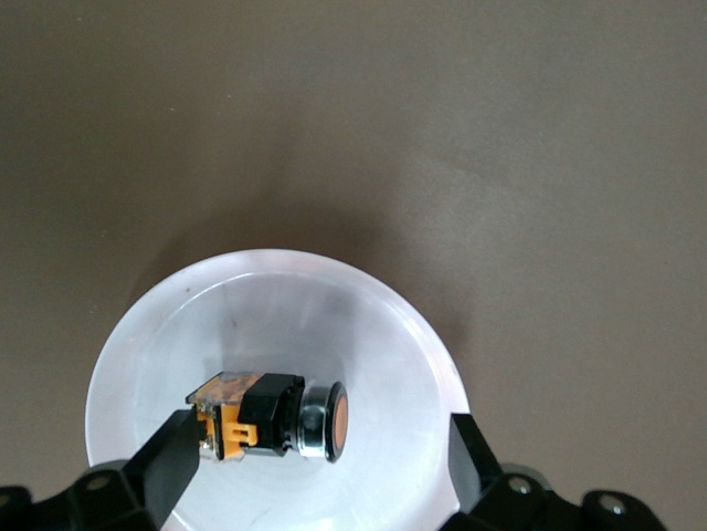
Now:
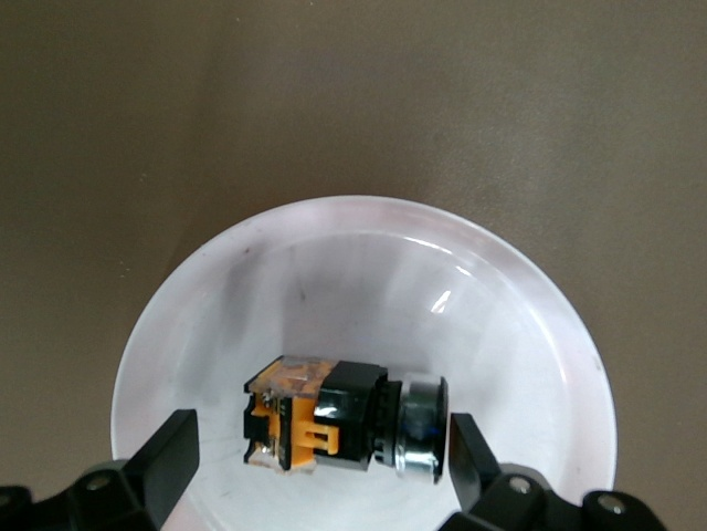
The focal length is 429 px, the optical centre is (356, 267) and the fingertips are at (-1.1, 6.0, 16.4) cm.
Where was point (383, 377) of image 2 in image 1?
[299, 383]
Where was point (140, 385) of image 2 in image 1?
[108, 397]
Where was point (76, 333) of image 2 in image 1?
[54, 358]
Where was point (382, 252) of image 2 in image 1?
[294, 287]
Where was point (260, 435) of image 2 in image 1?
[201, 435]
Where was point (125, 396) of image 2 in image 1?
[96, 406]
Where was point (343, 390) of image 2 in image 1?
[259, 397]
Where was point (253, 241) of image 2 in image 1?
[192, 283]
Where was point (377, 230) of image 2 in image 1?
[289, 271]
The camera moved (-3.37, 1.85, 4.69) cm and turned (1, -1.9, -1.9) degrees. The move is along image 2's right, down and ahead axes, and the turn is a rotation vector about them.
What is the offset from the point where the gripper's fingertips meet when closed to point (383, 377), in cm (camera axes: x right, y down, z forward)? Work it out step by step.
Match in image 1: (299, 383)
Lens distortion: small
With the camera's turn undone = (299, 383) rotated by (-1, 1.9, 1.9) degrees = (309, 389)
Parallax in x = 309 - 383 = -74 px
Pixels from centre = 309 - 356 = -47 px
Depth = (focal length · move right - pixels from centre · move ahead) / parallax = (429 · (-3.37) - (-47) · 4.69) / (-74) = (-1445.73 - (-220.43)) / (-74) = -1225.3 / (-74) = 16.6 cm
Right of the camera = (x - centre x) · depth / focal length = (383 - 356) · 16.6 / 429 = 1.0 cm
Down from the camera = (y - centre y) · depth / focal length = (377 - 267) · 16.6 / 429 = 4.3 cm
From the fingertips = (right, down, depth) - fingertips = (1.0, 4.3, 16.6) - (-1.1, 6.0, 16.4) = (2.1, -1.7, 0.2) cm
Is that point where the fingertips would close? maybe
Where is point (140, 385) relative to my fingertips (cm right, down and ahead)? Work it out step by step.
Match in image 1: (108, 397)
Lens distortion: small, but the shift is too small to rely on once the turn is undone
Depth by eye ≈ 16.7 cm
Right of the camera = (x - centre x) · depth / focal length = (140 - 356) · 16.7 / 429 = -8.4 cm
Down from the camera = (y - centre y) · depth / focal length = (385 - 267) · 16.7 / 429 = 4.6 cm
From the fingertips = (right, down, depth) - fingertips = (-8.4, 4.6, 16.7) - (-1.1, 6.0, 16.4) = (-7.3, -1.4, 0.3) cm
Is that point where the fingertips would close? no
